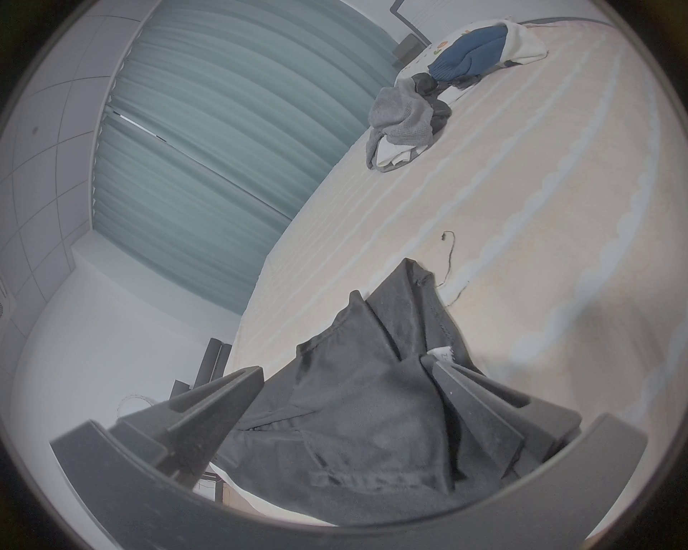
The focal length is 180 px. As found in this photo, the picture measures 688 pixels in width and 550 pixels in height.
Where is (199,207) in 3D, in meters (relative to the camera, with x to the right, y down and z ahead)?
(-1.327, -0.629, 1.376)

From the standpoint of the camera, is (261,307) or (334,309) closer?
(334,309)

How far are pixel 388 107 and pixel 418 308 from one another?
0.402 meters

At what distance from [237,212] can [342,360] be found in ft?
5.657

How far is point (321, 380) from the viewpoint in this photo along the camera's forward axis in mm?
204

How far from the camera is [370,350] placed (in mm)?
171

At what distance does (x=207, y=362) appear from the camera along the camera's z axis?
1693mm

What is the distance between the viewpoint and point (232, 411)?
5.8 cm

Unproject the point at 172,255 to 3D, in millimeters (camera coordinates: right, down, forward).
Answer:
(-1954, -236, 1644)

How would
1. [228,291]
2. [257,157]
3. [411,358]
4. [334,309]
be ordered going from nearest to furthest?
[411,358], [334,309], [257,157], [228,291]

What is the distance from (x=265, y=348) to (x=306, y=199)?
4.252 feet

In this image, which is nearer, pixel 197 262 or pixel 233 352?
pixel 233 352

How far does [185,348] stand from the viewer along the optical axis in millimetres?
1667

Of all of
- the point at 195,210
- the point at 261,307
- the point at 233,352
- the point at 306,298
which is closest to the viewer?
the point at 306,298

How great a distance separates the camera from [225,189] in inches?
51.94

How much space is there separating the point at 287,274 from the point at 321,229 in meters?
0.201

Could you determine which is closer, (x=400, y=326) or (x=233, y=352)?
(x=400, y=326)

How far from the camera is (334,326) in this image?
0.240 meters

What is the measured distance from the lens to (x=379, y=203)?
1.067 feet

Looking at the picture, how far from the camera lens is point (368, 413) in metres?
0.131

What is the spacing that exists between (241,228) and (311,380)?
5.738 ft

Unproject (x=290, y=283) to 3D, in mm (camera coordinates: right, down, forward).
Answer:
(-163, 23, 547)

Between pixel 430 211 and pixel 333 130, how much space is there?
1.346 metres
